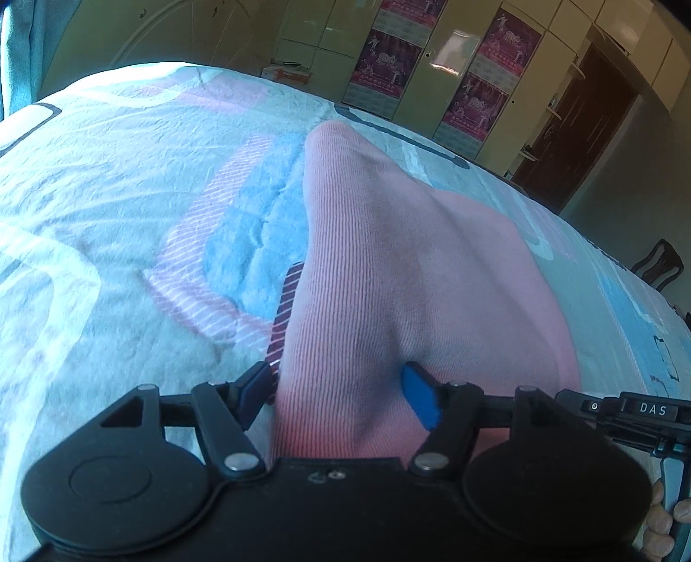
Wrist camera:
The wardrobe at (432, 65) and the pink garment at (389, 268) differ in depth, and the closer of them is the pink garment.
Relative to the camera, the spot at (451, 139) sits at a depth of 2223 mm.
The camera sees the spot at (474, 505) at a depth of 45 mm.
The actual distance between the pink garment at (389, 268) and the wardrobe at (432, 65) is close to 2408 mm.
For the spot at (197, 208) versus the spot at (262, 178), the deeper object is the spot at (262, 178).
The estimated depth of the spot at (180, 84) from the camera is 337 mm.
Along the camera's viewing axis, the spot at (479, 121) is 2077 mm out.
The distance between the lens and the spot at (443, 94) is 1964 mm.
